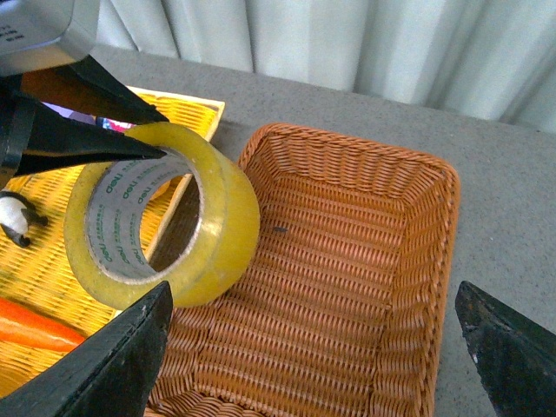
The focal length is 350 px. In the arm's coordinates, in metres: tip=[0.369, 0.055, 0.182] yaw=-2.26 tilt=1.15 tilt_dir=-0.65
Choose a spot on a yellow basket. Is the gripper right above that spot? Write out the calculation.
Yellow basket: pixel (37, 280)
Spot straight below the gripper: (304, 404)
Error right in the picture ~ -0.307 m
Error up in the picture ~ 0.124 m
Picture right, in the arm's axes = (cos(yaw), sin(yaw)) = (cos(-2.26), sin(-2.26)) = (-0.636, -0.772)
Picture up, in the arm's axes = (-sin(yaw), cos(yaw)) = (0.772, -0.636)
Move = error right * picture right + error up * picture up = -0.307 * (-0.636, -0.772) + 0.124 * (0.772, -0.636) = (0.291, 0.158) m
Target = tip + move = (0.369, 0.055) + (0.291, 0.158) = (0.660, 0.213) m
Length of the move = sqrt(0.291**2 + 0.158**2) = 0.331 m
Lined up (within 0.02 m)? 0.331 >= 0.02, so no
